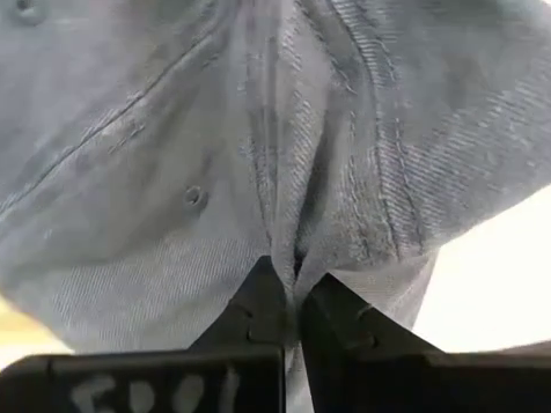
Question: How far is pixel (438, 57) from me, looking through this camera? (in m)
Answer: 0.100 metres

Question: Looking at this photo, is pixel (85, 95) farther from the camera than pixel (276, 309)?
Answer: yes

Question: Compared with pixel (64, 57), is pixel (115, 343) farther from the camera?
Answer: yes

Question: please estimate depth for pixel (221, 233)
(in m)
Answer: 0.124 metres

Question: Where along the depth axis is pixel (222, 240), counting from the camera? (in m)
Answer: 0.124 metres

